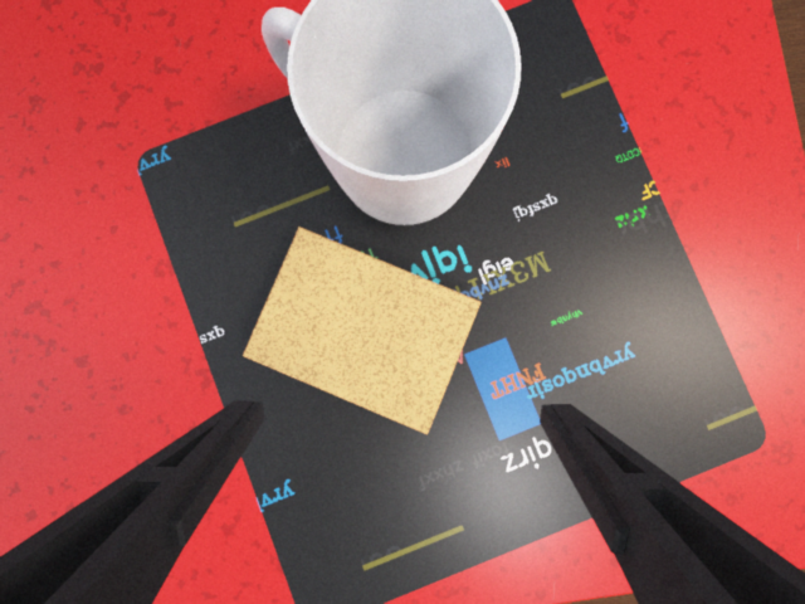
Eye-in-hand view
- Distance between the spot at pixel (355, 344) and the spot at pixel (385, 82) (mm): 140
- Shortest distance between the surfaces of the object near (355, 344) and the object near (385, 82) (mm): 21
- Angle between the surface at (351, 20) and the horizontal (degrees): 88
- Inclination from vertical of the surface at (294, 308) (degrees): 90
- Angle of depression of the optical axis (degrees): 87
